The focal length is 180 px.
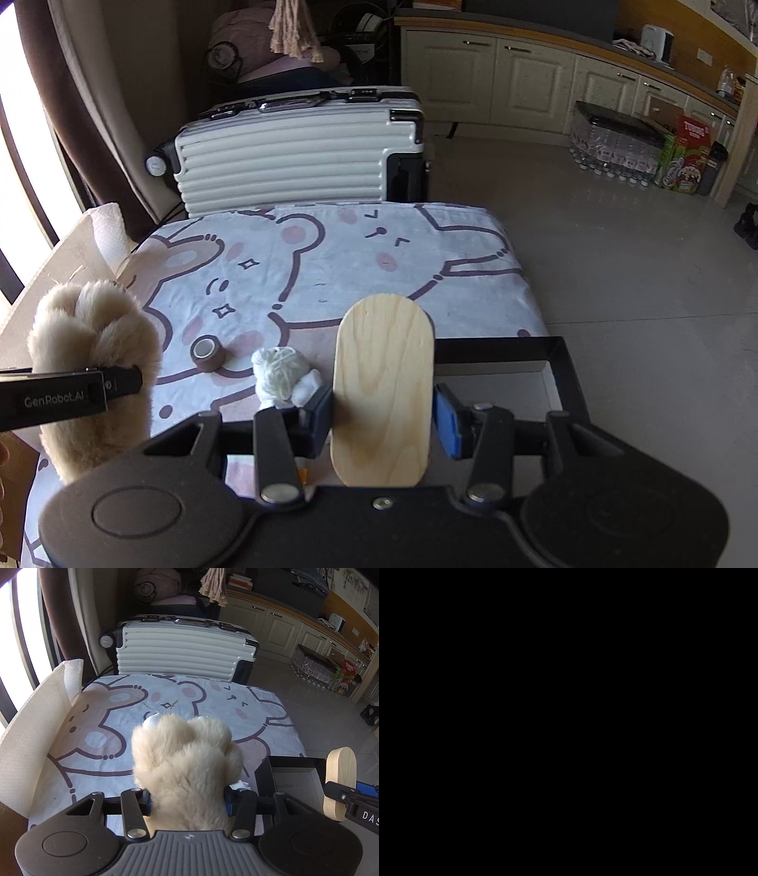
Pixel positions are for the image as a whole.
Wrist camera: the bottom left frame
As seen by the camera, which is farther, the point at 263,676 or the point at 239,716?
the point at 263,676

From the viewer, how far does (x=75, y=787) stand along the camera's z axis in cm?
32.2

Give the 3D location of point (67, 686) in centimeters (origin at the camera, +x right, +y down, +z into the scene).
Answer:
(-38.1, -16.9, 43.9)

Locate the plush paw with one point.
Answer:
[185, 757]

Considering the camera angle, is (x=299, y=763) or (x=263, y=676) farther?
(x=263, y=676)

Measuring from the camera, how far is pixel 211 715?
0.499 m

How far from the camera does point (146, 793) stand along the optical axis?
104 mm

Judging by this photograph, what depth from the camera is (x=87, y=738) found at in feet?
1.332

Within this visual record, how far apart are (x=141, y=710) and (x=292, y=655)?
1531 millimetres

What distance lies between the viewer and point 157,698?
0.522m

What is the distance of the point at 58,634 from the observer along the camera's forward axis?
14.22 inches

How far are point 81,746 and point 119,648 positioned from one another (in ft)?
1.138

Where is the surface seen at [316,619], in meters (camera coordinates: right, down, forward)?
(1.254, -1.193, 1.075)

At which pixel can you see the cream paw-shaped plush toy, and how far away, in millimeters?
(187, 770), 105 millimeters

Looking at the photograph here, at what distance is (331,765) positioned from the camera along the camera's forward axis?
163 millimetres

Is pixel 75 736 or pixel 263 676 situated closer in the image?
pixel 75 736

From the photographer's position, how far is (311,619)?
0.969 meters

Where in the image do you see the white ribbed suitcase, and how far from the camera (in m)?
(185,648), 0.526 m

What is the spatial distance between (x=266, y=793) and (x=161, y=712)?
343mm

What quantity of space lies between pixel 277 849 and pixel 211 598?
0.523 m
